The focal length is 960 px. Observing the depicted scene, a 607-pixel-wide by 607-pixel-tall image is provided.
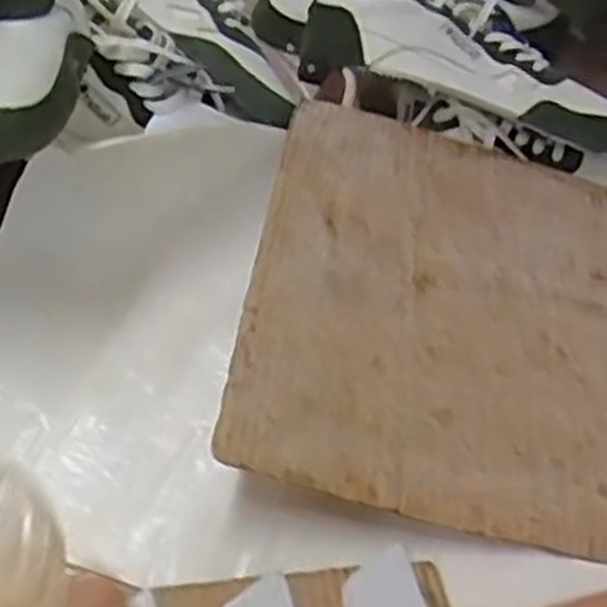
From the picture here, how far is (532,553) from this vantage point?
0.481 meters

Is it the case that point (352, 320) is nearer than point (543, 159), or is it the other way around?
point (352, 320)

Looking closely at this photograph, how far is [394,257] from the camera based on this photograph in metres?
0.575

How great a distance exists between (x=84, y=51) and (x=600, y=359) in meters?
0.343

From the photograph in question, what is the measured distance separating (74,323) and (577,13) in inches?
18.58

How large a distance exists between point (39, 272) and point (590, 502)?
330mm

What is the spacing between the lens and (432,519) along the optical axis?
0.477 m

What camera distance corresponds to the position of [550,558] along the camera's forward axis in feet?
1.577

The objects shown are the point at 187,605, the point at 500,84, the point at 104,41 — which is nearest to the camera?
the point at 187,605

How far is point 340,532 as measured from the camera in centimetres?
47.4

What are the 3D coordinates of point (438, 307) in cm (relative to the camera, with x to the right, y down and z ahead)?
(7.8, 0.1, 56.2)

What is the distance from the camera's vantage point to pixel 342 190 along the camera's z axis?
59.0 cm

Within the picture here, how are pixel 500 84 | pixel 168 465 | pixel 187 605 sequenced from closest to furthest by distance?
pixel 187 605 → pixel 168 465 → pixel 500 84

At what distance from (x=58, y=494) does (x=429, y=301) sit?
0.756ft

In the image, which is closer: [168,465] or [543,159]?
[168,465]

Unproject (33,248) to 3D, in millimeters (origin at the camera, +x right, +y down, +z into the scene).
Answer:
(-162, -33, 568)

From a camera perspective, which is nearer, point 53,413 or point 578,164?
point 53,413

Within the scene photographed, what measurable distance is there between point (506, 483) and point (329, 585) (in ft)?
0.346

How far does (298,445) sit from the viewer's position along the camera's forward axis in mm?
479

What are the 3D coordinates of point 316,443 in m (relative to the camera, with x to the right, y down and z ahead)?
(0.006, 0.068, 0.483)

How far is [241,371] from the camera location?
1.632 ft

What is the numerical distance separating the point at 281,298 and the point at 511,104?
22.1cm

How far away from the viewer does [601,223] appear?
625mm
